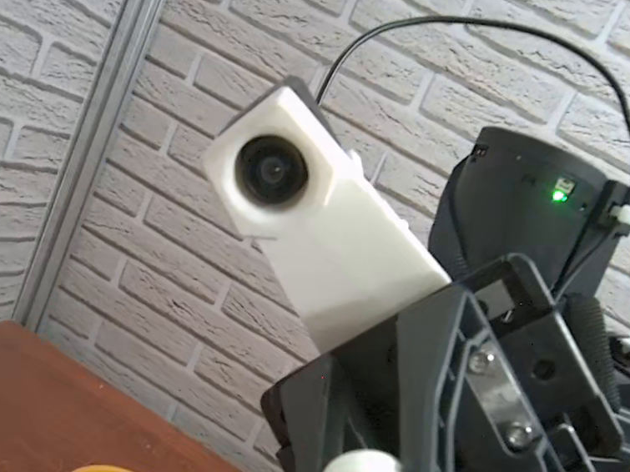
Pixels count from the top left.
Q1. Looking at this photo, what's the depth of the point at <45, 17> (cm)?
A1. Approximately 64.2 centimeters.

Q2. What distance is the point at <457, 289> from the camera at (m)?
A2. About 0.161 meters.

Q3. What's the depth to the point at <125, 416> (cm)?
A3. About 67.8 centimeters from the camera.

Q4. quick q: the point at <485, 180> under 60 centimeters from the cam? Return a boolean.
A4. True

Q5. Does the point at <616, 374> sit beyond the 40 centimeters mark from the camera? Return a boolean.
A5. False

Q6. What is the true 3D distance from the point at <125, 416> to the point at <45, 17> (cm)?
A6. Somewhere around 43.9 centimeters.

